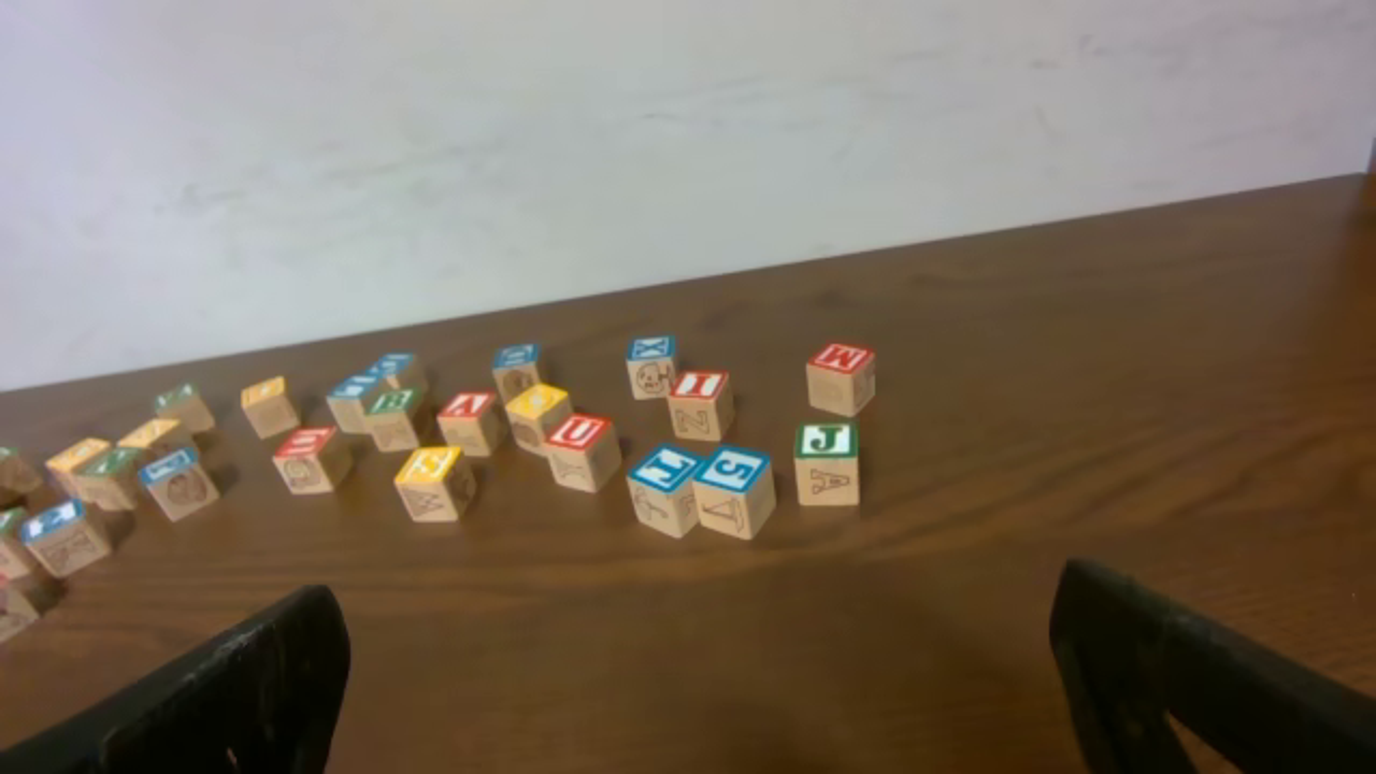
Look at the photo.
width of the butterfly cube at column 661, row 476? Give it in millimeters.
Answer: 33 millimetres
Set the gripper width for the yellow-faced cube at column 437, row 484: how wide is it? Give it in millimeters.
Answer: 43 millimetres
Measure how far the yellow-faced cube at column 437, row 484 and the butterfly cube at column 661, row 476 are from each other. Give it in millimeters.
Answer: 125 millimetres
